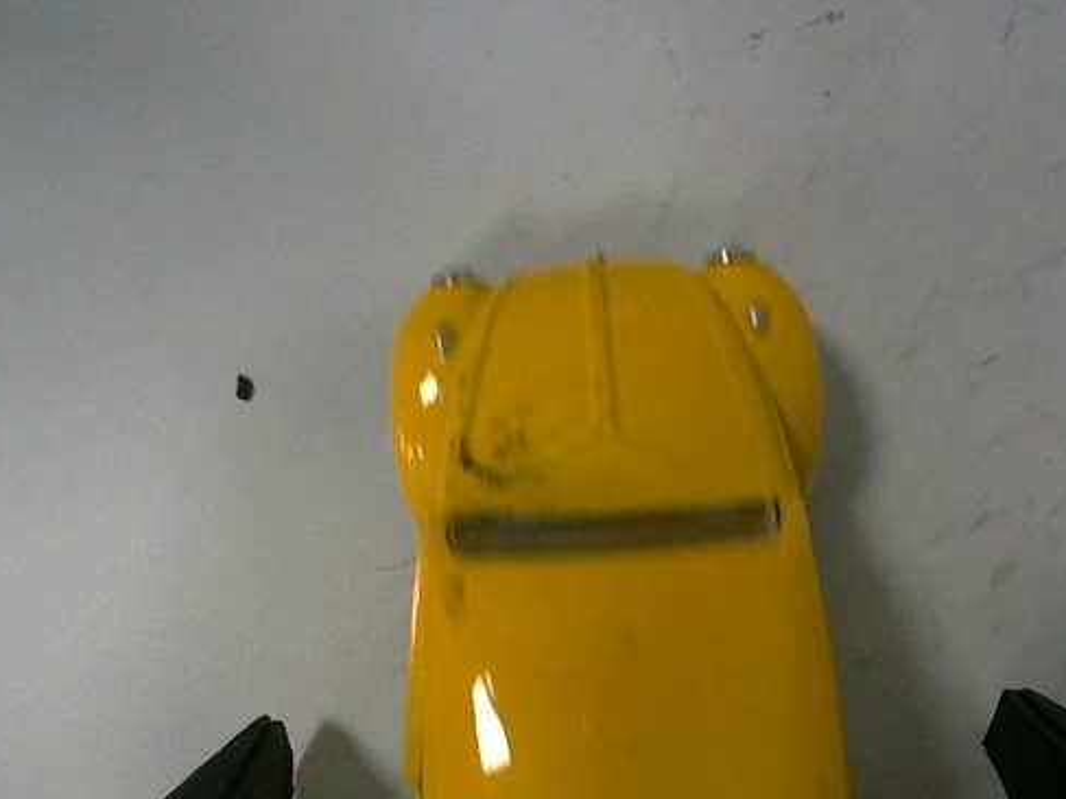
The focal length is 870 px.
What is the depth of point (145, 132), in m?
0.121
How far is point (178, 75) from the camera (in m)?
0.123
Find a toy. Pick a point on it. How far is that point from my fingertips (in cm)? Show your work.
Where the fingertips would meet: at (602, 727), depth ≈ 10.0 cm
Toy: at (621, 631), depth ≈ 8.2 cm
Forward = object depth - fingertip depth = 8.2 - 10.0 = -1.8 cm
Right of the fingertips ≈ 0.0 cm
Down from the fingertips ≈ -1.3 cm
Straight-line distance = √(forward² + right² + down²) = √((-1.8)² + 0.0² + (-1.3)²) = 2.2 cm
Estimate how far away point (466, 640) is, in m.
0.083
